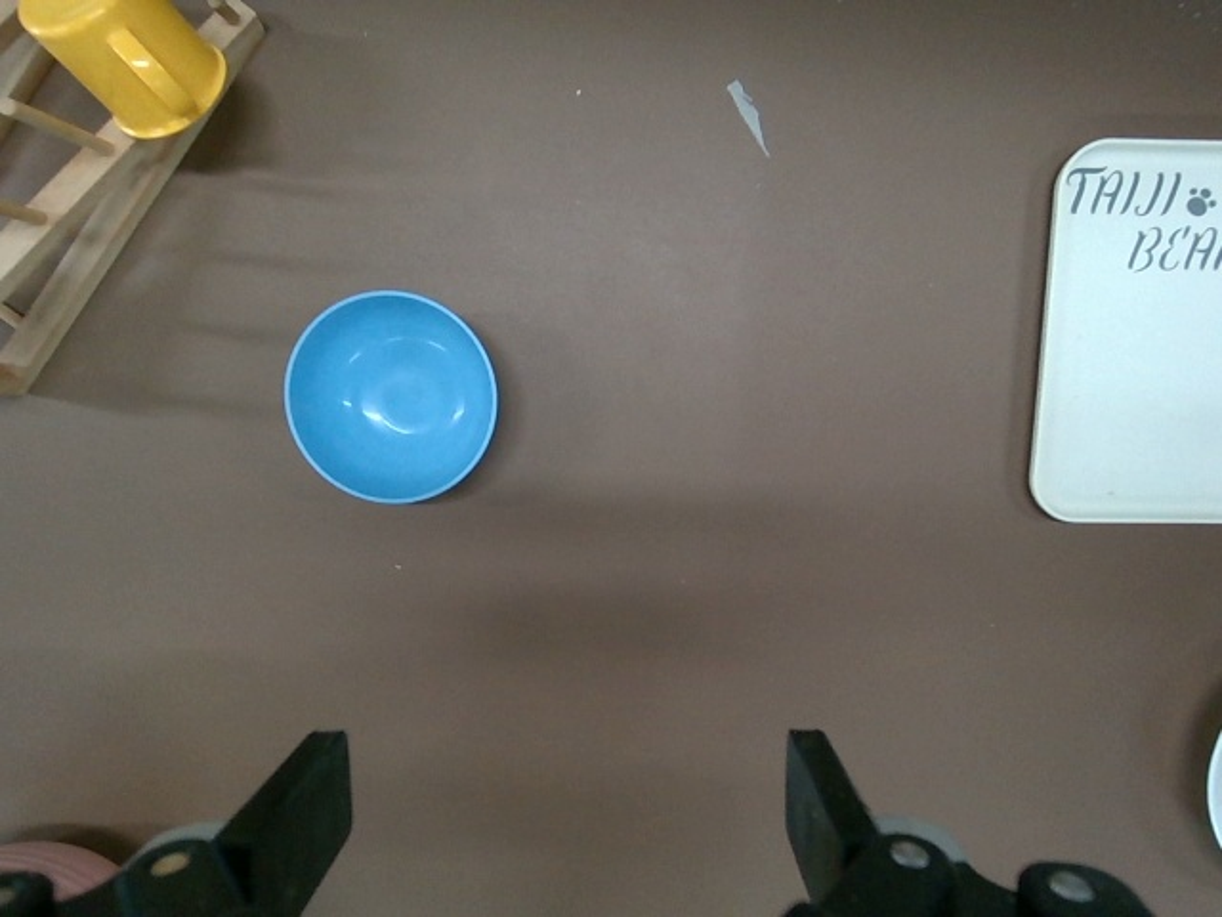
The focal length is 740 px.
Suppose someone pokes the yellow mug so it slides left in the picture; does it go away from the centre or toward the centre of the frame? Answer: away from the centre
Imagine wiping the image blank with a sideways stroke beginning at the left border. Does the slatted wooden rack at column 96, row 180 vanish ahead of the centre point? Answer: yes
